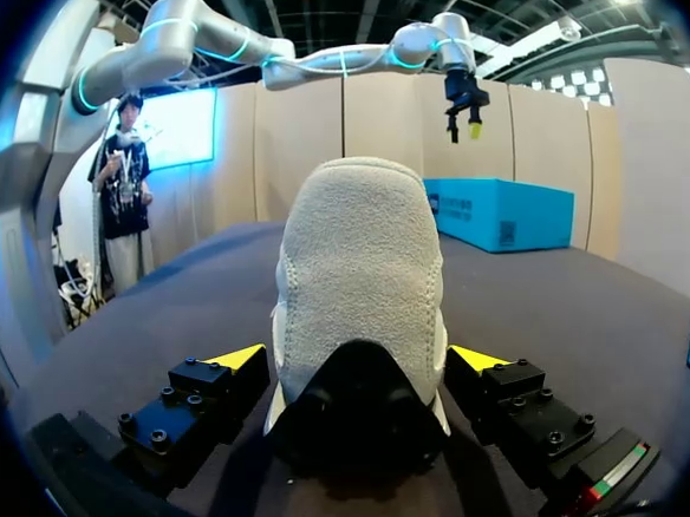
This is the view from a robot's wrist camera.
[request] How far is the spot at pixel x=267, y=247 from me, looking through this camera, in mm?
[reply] 508 millimetres
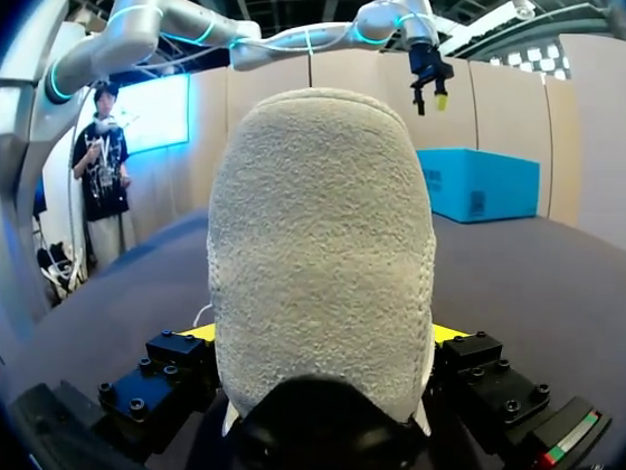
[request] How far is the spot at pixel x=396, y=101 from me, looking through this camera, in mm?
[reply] 1611 millimetres
